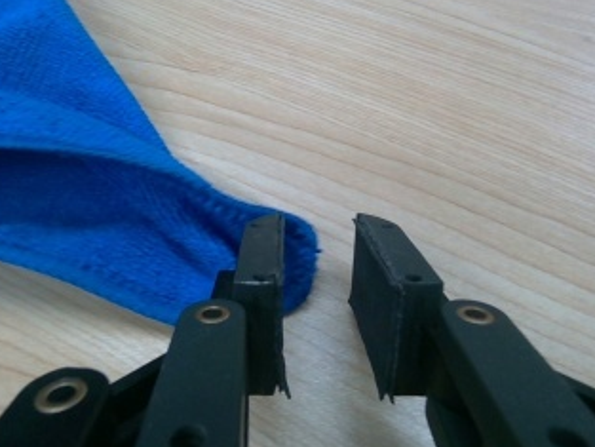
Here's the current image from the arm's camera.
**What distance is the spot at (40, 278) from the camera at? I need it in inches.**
4.5 inches

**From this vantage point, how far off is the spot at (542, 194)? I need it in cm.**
13.3 centimeters

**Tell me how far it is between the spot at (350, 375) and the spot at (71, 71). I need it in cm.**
13.3 centimeters

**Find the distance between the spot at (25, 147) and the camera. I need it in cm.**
9.5 centimeters

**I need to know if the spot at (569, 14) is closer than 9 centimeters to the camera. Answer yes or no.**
No

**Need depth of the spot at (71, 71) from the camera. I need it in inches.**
5.4 inches

